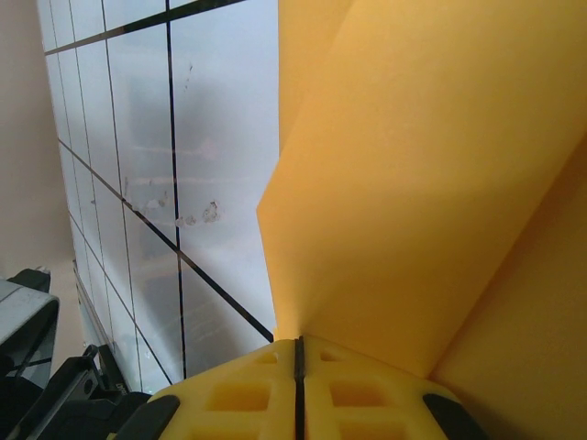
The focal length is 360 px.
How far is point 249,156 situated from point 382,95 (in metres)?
0.051

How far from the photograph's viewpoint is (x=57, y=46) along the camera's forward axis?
0.357m

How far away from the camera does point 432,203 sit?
6.4 cm

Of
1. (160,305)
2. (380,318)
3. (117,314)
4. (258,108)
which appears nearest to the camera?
(380,318)

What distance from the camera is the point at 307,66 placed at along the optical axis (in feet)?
0.273

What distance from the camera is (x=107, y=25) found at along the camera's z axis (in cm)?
20.5

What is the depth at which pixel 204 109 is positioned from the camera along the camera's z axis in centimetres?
12.7

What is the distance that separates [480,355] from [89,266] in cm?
46.2

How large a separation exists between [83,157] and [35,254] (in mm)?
280

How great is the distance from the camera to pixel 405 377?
0.224 feet

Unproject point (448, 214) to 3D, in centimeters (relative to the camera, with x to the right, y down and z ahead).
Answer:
(2.7, -0.2, 6.2)

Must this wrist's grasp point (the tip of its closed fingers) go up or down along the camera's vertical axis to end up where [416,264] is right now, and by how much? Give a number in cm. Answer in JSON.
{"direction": "up", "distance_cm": 2.7}

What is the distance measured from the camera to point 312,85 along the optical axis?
8.1cm

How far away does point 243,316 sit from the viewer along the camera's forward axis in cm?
13.0

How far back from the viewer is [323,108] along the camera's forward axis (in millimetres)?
80

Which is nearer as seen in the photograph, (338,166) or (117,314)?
(338,166)

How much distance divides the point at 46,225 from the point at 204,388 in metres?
0.571

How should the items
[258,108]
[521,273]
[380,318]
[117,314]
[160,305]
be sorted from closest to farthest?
[521,273]
[380,318]
[258,108]
[160,305]
[117,314]

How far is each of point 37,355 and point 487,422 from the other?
0.411 feet

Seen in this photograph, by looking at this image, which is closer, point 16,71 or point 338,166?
point 338,166

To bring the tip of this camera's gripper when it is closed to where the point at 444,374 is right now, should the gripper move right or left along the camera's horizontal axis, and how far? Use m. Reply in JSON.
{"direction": "right", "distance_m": 0.027}

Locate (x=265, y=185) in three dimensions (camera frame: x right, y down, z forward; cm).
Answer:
(-0.8, -1.1, 10.5)

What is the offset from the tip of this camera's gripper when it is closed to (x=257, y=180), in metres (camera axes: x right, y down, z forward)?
(-0.013, -0.047, 0.015)

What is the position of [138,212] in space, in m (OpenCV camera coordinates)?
(-0.093, -0.007, 0.218)

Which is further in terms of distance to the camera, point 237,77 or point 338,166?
point 237,77

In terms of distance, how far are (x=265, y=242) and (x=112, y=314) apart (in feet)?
1.033

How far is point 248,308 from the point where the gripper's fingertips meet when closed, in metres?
0.038
